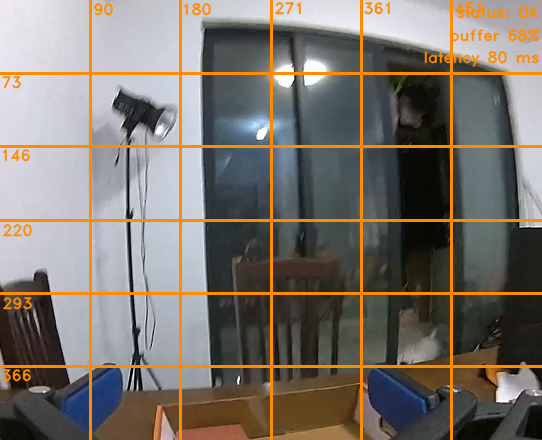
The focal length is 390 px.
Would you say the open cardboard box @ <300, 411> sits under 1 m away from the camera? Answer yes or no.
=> Yes.
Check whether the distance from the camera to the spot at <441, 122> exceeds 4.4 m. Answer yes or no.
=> No.
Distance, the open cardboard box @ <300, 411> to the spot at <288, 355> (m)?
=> Around 0.93 m.
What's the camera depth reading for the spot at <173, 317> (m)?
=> Around 1.96 m.
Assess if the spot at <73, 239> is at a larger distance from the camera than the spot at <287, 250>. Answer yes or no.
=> No.
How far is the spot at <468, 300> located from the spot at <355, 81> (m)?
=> Around 1.69 m.
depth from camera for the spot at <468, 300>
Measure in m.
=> Around 2.47 m.
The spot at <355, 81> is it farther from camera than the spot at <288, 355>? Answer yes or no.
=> Yes.
